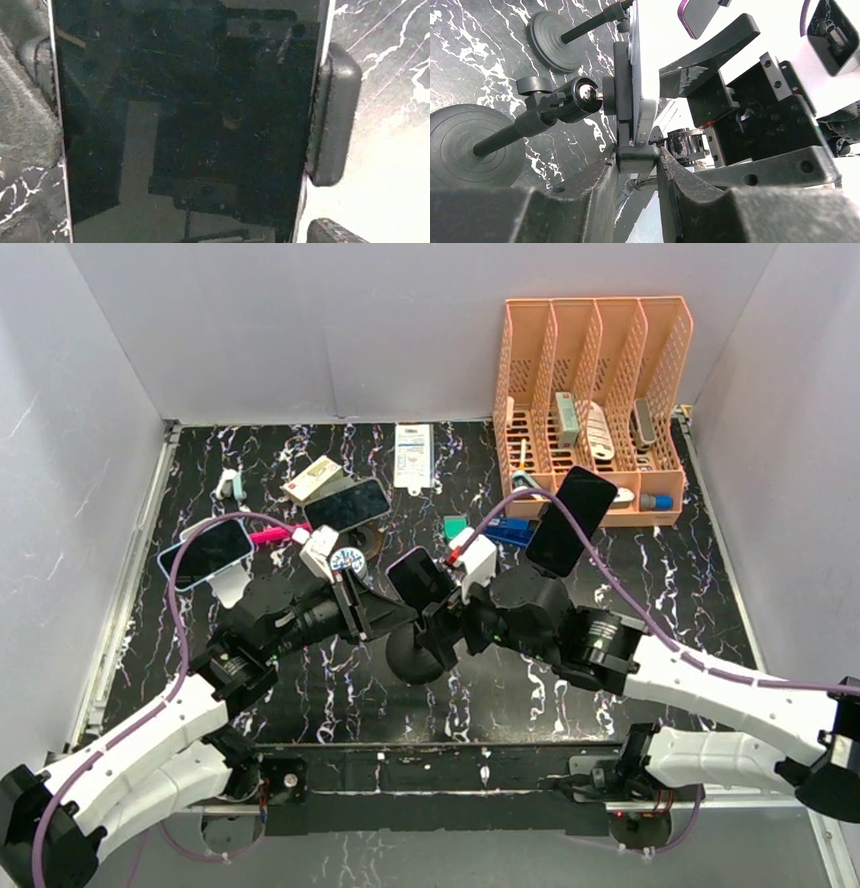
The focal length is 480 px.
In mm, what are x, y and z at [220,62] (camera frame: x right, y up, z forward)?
(1, 14, 115)

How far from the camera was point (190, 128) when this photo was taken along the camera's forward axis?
12.1 cm

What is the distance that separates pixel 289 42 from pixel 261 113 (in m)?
0.018

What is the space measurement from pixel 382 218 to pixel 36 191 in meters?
0.256

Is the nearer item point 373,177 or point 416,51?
point 373,177

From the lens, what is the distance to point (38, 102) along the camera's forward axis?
0.120m

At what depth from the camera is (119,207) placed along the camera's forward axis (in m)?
0.130

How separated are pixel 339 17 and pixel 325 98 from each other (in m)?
0.285

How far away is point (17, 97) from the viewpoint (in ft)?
0.388

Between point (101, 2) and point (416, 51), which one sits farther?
point (416, 51)

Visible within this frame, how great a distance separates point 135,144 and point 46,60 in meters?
0.031

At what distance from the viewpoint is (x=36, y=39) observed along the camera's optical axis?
12.6 centimetres

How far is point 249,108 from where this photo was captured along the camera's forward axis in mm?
118

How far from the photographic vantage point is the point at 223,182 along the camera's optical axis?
0.125 meters

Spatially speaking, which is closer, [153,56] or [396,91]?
[153,56]

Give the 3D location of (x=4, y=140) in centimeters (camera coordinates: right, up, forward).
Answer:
(-5.5, -0.5, 12.2)

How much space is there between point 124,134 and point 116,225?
28 millimetres

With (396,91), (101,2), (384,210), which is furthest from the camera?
(396,91)

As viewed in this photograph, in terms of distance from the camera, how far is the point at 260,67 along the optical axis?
11.5 centimetres

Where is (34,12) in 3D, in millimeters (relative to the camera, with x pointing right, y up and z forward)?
(-53, 32, 142)

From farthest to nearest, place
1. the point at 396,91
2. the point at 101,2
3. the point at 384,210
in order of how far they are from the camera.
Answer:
the point at 396,91 → the point at 384,210 → the point at 101,2

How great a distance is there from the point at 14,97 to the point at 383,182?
283 millimetres

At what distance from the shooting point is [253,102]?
11.7cm
